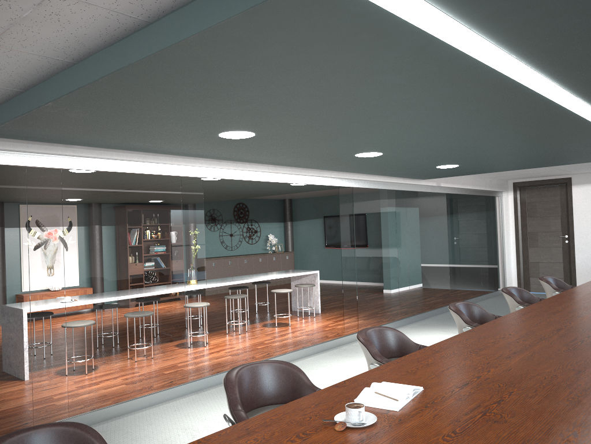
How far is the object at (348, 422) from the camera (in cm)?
175.3
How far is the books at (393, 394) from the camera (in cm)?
200.3
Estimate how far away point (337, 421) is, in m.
1.711
